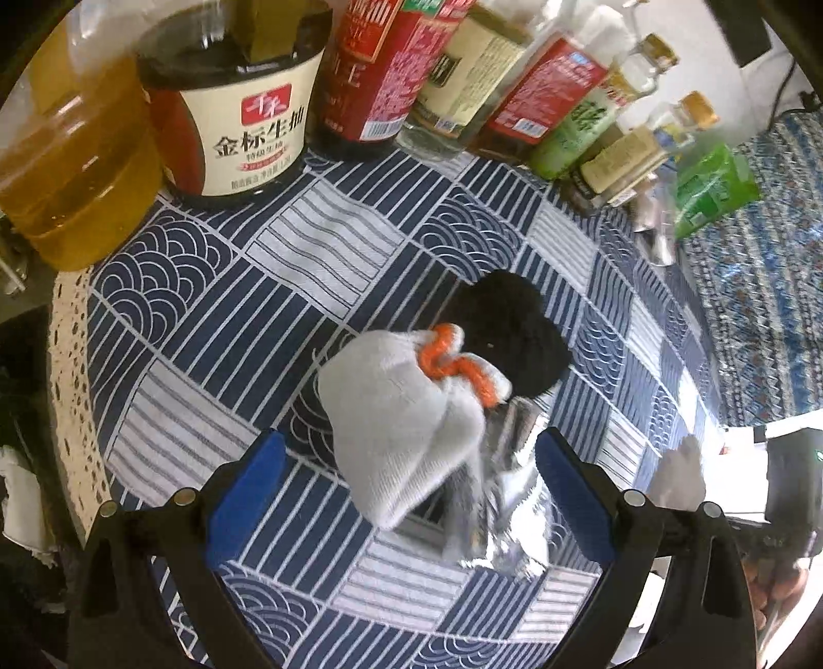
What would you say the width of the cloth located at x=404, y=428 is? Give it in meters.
Probably around 0.062 m.
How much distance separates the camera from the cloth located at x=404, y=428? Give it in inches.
The cloth located at x=404, y=428 sits about 4.6 in away.
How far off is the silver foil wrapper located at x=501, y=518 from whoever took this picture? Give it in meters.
0.125 m from the camera.
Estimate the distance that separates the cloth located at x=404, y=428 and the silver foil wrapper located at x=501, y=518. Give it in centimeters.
Around 6.5 cm.
